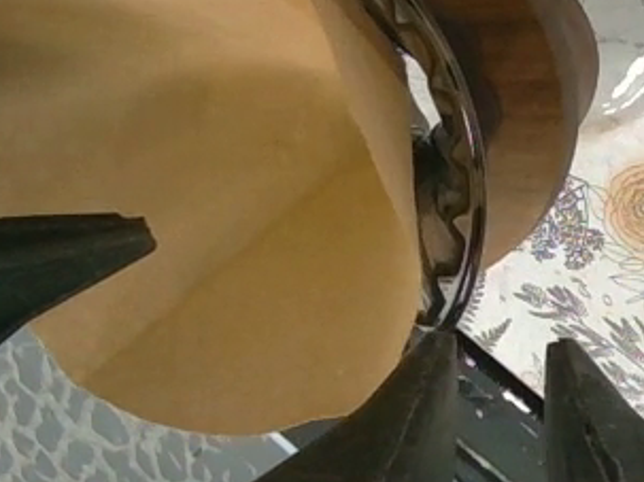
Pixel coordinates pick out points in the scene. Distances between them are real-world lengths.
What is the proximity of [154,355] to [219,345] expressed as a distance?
1.4 cm

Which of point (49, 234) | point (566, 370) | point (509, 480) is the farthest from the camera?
point (509, 480)

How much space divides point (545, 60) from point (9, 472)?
575mm

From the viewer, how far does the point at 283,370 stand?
0.187m

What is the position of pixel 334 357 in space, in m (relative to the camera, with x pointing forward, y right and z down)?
(0.179, 0.003, 0.022)

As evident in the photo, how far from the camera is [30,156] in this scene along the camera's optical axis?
0.195 m

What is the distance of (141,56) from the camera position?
185 mm

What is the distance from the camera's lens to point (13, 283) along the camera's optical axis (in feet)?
0.577

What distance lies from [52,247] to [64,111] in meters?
0.033

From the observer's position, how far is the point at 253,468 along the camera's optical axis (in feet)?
1.762

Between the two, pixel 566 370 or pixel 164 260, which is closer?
pixel 566 370

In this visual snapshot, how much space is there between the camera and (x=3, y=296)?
17.9cm

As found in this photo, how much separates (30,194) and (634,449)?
0.471 ft

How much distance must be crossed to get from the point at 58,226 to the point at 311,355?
5.1 centimetres

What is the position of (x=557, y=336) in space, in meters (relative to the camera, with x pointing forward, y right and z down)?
(0.397, 0.104, 0.043)

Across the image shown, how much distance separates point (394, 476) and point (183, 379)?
11.7 cm

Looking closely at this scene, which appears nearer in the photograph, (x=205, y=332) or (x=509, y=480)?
(x=205, y=332)

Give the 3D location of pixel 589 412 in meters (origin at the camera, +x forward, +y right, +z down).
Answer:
(0.099, 0.030, 0.019)

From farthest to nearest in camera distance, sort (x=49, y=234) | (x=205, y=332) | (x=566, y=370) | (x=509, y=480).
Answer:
1. (x=509, y=480)
2. (x=205, y=332)
3. (x=49, y=234)
4. (x=566, y=370)

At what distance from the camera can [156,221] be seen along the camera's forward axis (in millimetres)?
199

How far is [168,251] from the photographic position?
201mm

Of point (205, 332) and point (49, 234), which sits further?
point (205, 332)

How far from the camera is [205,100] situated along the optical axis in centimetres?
18.7
